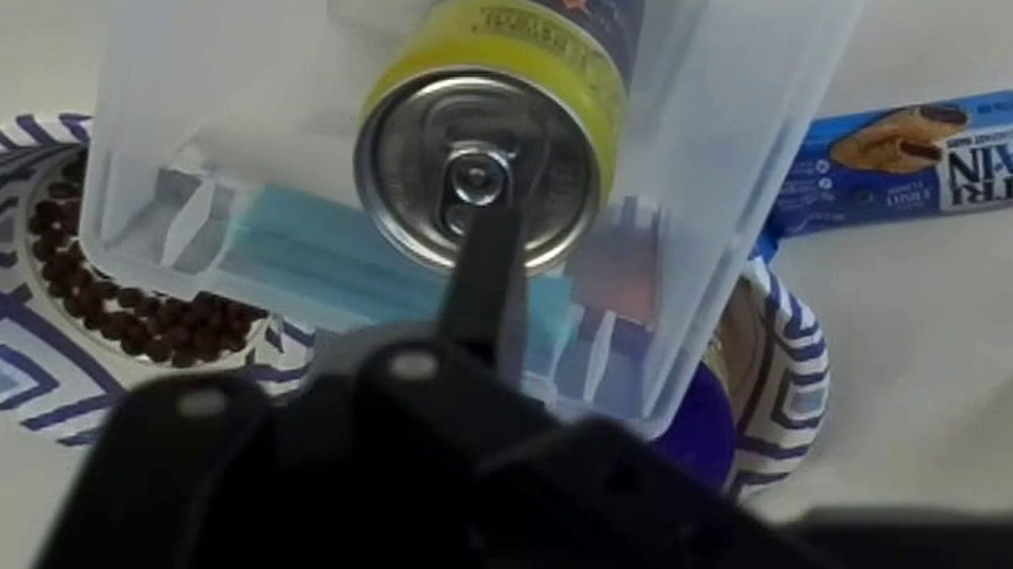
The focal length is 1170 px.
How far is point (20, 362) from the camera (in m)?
0.456
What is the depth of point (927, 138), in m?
0.389
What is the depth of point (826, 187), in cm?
40.1
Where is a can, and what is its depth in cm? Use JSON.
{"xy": [498, 103], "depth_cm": 24.7}
